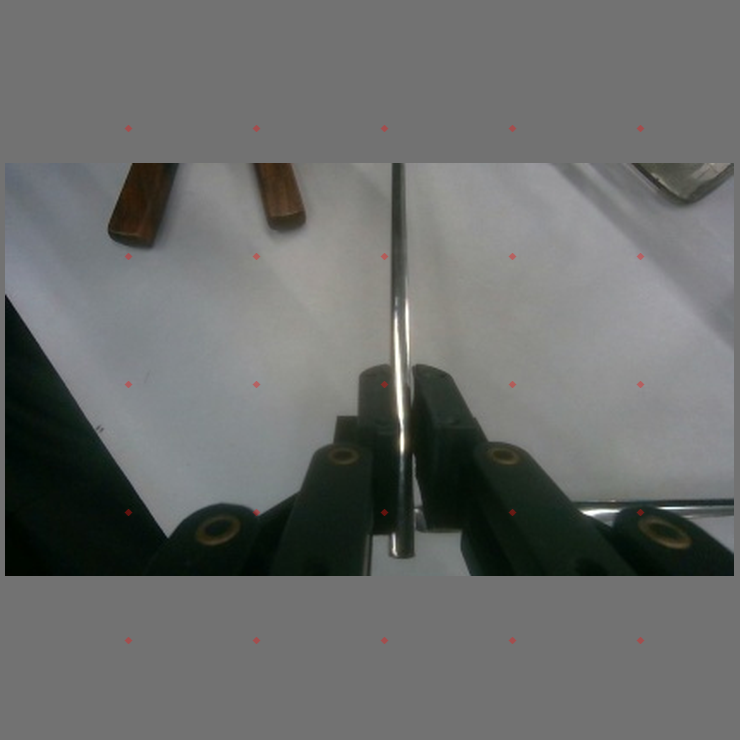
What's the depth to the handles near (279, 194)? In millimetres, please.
about 153 millimeters
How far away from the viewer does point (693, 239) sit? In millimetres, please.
about 156 millimeters
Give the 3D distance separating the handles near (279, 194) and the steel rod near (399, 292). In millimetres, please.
about 64 millimeters
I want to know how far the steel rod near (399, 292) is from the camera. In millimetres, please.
about 152 millimeters
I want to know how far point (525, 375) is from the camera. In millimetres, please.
about 149 millimeters
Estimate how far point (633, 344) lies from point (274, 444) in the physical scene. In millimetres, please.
about 149 millimeters
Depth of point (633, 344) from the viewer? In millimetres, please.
about 150 millimeters
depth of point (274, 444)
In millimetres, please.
about 146 millimeters
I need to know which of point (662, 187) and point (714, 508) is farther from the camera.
point (662, 187)
